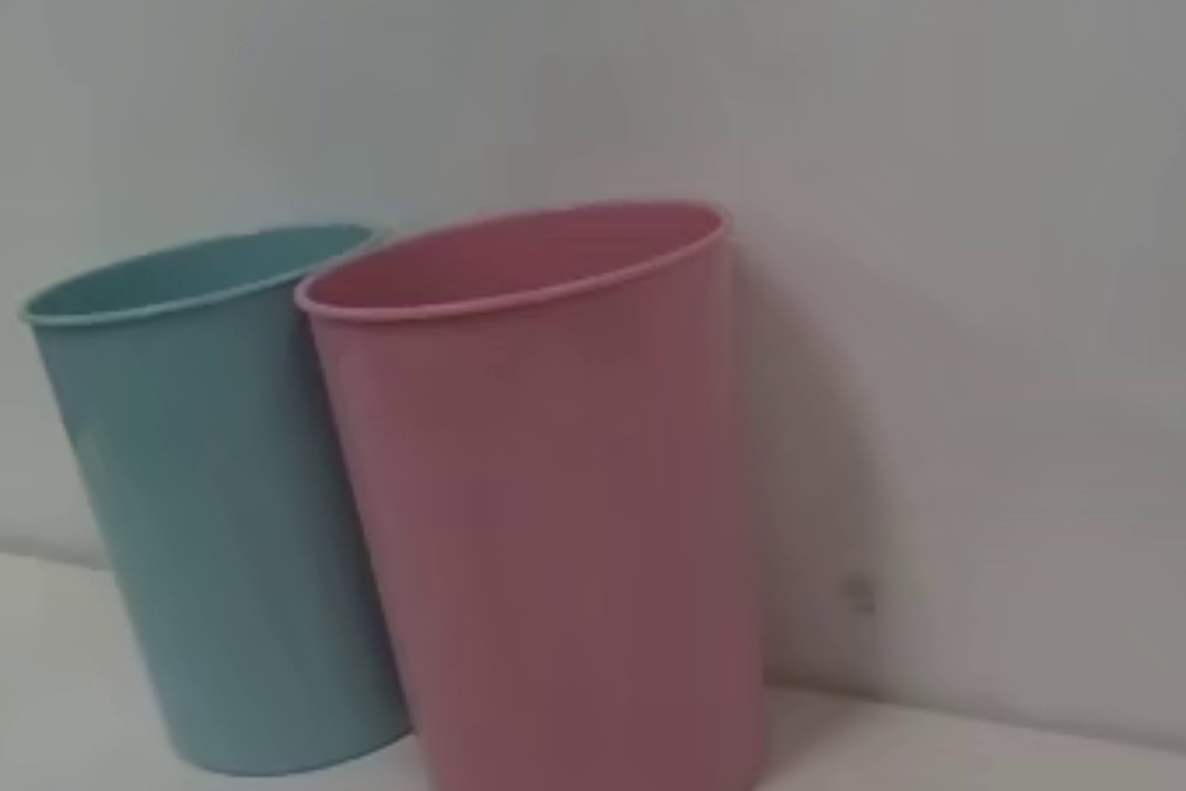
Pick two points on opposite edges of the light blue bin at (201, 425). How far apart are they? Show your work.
True size ≈ 26.2 cm
Edges: (192, 246), (272, 772)
Size in pixels = √((272 − 192)² + (772 − 246)²) = 532 px
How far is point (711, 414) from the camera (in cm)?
49.5
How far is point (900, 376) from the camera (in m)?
0.54
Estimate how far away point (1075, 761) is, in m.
0.54
